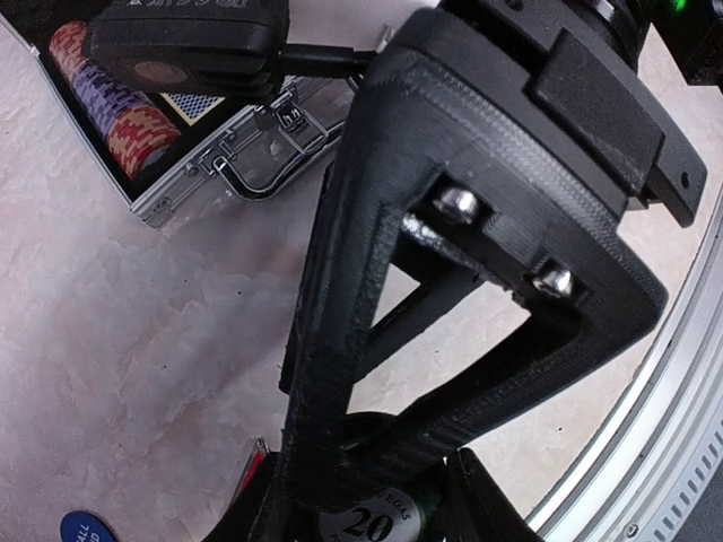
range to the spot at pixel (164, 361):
20.4 cm.
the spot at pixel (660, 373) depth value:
21.3 cm.
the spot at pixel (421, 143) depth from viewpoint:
5.0 cm.
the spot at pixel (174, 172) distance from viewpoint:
19.4 cm.
